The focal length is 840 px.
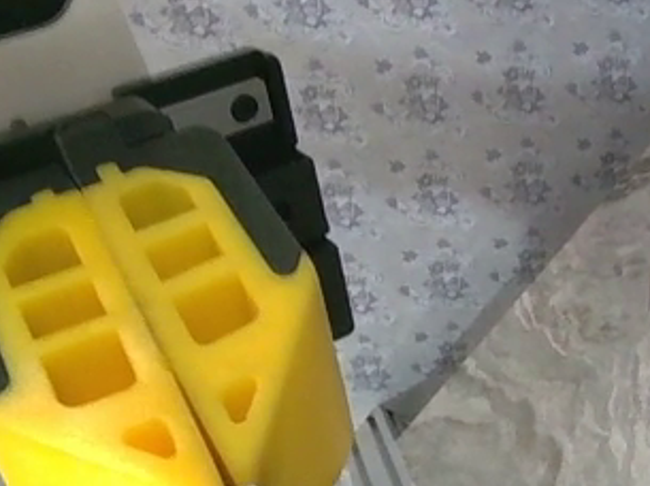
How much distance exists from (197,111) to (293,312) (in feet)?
0.235

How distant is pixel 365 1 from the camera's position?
657 mm

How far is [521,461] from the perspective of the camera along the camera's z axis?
0.612m

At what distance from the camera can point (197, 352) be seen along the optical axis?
113mm

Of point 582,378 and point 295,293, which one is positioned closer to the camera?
point 295,293

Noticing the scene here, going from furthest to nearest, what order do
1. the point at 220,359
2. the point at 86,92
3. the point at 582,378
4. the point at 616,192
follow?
the point at 616,192 > the point at 582,378 > the point at 86,92 > the point at 220,359

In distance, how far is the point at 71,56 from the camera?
0.162 meters

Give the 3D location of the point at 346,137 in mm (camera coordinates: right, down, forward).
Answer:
(18, -88, 698)

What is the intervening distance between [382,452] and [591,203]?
0.301m

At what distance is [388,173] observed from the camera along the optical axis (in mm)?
717

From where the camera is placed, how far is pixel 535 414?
625mm

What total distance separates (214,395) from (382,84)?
0.600 m

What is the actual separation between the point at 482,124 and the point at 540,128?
0.055m

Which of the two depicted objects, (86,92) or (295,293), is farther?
(86,92)

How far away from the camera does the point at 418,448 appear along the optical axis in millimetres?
722

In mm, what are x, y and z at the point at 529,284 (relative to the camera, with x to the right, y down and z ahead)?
(192, 39, 775)

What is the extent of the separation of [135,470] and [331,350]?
0.036 metres

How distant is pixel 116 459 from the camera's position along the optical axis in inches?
4.02

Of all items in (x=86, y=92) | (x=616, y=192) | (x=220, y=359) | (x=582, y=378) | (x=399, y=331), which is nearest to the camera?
(x=220, y=359)

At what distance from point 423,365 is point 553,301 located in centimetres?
17.0

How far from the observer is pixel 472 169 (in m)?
0.732

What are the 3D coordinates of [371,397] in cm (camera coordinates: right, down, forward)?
(4.6, 15.0, 80.5)

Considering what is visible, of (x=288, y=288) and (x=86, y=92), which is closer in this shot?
(x=288, y=288)
